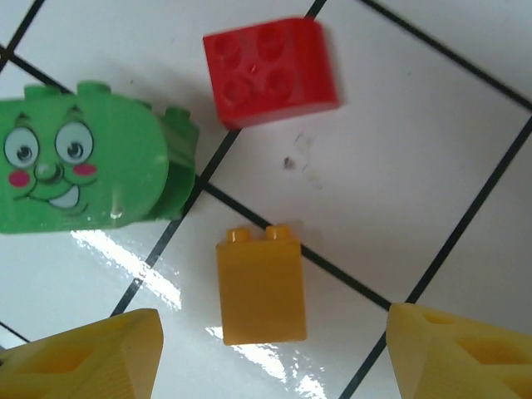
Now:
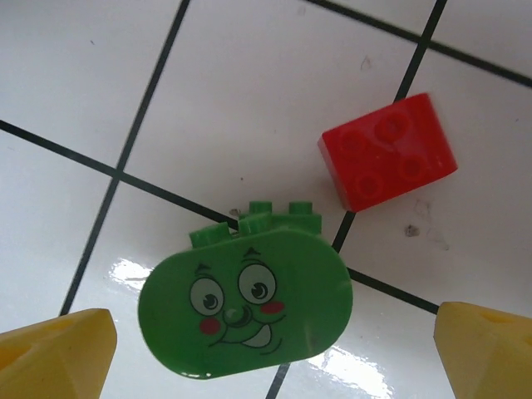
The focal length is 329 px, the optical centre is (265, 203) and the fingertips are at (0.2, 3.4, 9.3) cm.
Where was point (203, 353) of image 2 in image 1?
[8, 206]
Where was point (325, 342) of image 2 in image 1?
[130, 212]
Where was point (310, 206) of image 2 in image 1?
[187, 115]
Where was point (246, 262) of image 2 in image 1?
[68, 119]
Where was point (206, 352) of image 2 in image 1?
[11, 205]
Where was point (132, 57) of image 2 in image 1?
out of view
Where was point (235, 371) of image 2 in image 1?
[37, 229]
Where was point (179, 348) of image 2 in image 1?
out of view
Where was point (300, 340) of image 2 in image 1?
[106, 207]
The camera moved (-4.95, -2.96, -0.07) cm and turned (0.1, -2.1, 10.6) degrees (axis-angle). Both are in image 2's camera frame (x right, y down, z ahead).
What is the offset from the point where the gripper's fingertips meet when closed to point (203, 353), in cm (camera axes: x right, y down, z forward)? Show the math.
In image 1: (8, 206)
Lens distortion: small
Without the rotation = (8, 206) rotated by (-0.1, 2.1, -10.6) degrees = (32, 251)
Shift in x = 32 - 203 = -171 px
Pixels from centre = 32 - 265 = -233 px
Depth = (focal length · move right - pixels from centre · move ahead) / shift = (329 · (-4.95) - (-233) · (-0.07)) / (-171) = (-1628.55 - 16.31) / (-171) = -1644.86 / (-171) = 9.6 cm
Right of the camera = (x - centre x) · depth / focal length = (203 - 265) · 9.6 / 329 = -1.8 cm
Down from the camera = (y - centre y) · depth / focal length = (353 - 203) · 9.6 / 329 = 4.4 cm
From the fingertips = (right, down, depth) - fingertips = (-1.8, 4.4, 9.6) - (0.2, 3.4, 9.3) = (-2.0, 1.0, 0.3) cm
Is that point where the fingertips would close? maybe
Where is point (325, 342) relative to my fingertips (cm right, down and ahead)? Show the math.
In image 1: (130, 212)
Lens distortion: small
Without the rotation = (130, 212) rotated by (-0.1, 2.1, -10.6) degrees = (148, 236)
Shift in x = 148 - 325 = -177 px
Pixels from centre = 148 - 265 = -117 px
Depth = (focal length · move right - pixels from centre · move ahead) / shift = (329 · (-4.95) - (-117) · (-0.07)) / (-177) = (-1628.55 - 8.19) / (-177) = -1636.74 / (-177) = 9.2 cm
Right of the camera = (x - centre x) · depth / focal length = (325 - 265) · 9.2 / 329 = 1.7 cm
Down from the camera = (y - centre y) · depth / focal length = (342 - 203) · 9.2 / 329 = 3.9 cm
From the fingertips = (right, down, depth) - fingertips = (1.7, 3.9, 9.2) - (0.2, 3.4, 9.3) = (1.5, 0.5, -0.1) cm
Is that point where the fingertips would close? yes
